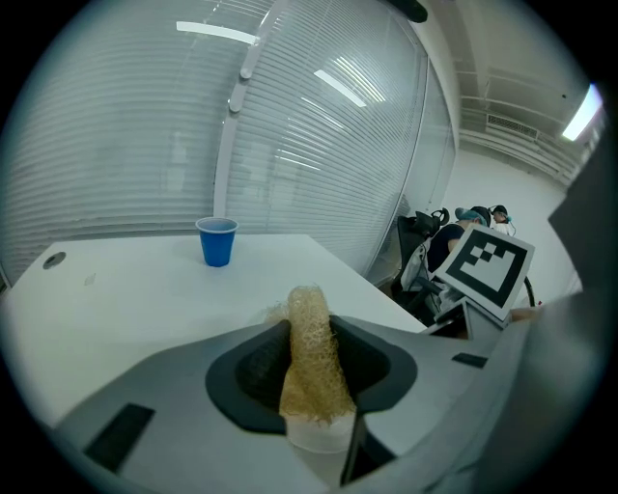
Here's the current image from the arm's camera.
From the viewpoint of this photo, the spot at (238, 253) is 0.297 m away.
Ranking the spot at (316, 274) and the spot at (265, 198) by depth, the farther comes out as the spot at (265, 198).
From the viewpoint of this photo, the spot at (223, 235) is 0.215 m away.
